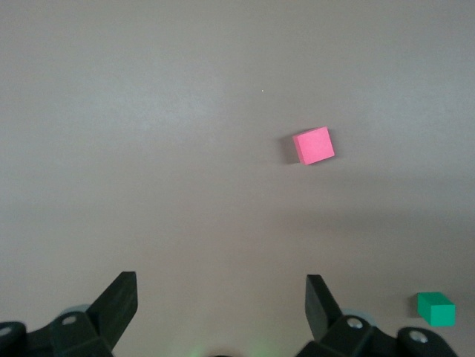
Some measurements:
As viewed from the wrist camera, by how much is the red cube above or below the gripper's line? Viewed through the wrist-mounted camera, the red cube is displaced vertically from the gripper's boresight by 97 mm up.
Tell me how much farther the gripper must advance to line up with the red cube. Along the tool axis, the red cube sits beyond the tool tip by 401 mm.
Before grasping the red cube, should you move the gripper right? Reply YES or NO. YES
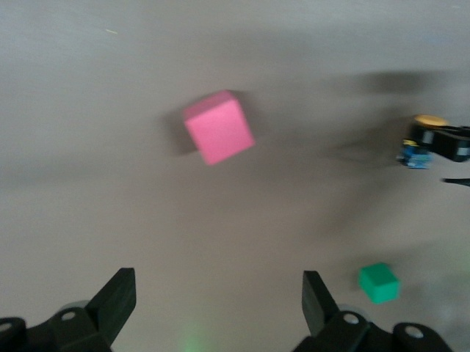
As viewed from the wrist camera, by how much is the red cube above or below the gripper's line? Viewed through the wrist-mounted camera, the red cube is displaced vertically from the gripper's boresight by 106 mm up.
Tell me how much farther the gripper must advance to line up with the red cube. Along the tool axis, the red cube sits beyond the tool tip by 163 mm.
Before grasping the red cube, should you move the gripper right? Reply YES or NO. NO
